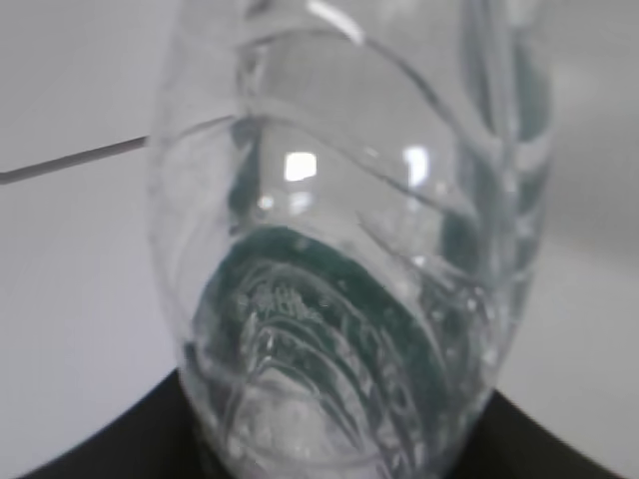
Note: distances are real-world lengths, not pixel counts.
[request] Quick check: how far is the spot at pixel (x=30, y=25) from the spot at pixel (x=193, y=444)? A rough figure will do. Spell it out.
[reply] Three hundred fifty-three millimetres.
[request] Can you tell how far the spot at pixel (x=39, y=182) is from the camera? A rough figure will do. Spell it out.
[reply] Three hundred sixty-seven millimetres.
[request] Could you work out the distance between the spot at pixel (x=610, y=32) and the spot at pixel (x=39, y=182)? A rough figure will do. Spell it out.
[reply] Three hundred sixty-nine millimetres.
[request] Is the spot at pixel (x=30, y=25) nearer to the point the photo was taken from than the spot at pixel (x=610, y=32)? Answer yes or no.
[reply] No.
